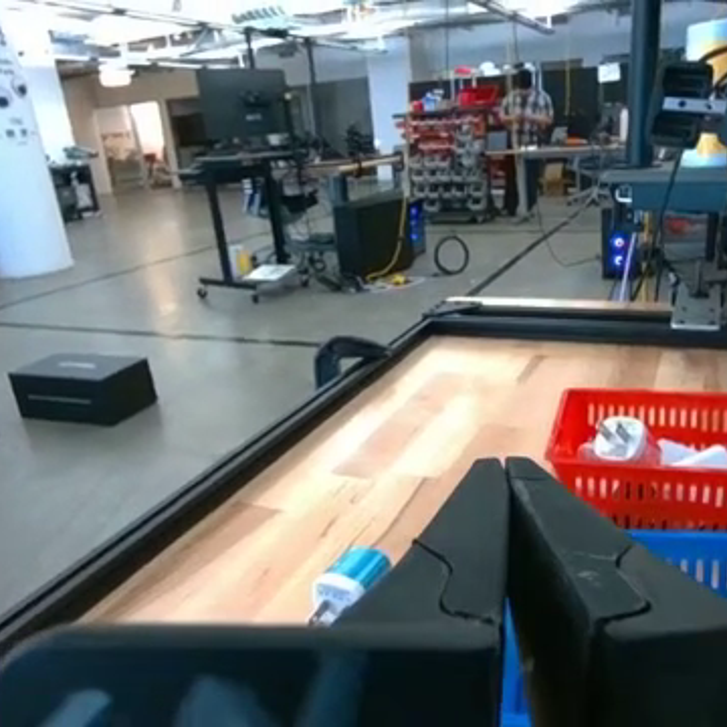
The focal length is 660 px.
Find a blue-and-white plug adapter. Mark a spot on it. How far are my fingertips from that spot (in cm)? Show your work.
Where the fingertips would meet: at (504, 484), depth ≈ 11.0 cm
Blue-and-white plug adapter: at (360, 568), depth ≈ 34.3 cm
Ahead = object depth - fingertip depth = 34.3 - 11.0 = 23.3 cm
Right of the fingertips ≈ -5.4 cm
Down from the fingertips ≈ 8.5 cm
Total distance = √(ahead² + right² + down²) = √(23.3² + (-5.4)² + 8.5²) = 25.4 cm
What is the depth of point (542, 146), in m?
5.14
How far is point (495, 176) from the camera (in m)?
5.41
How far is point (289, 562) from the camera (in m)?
0.40
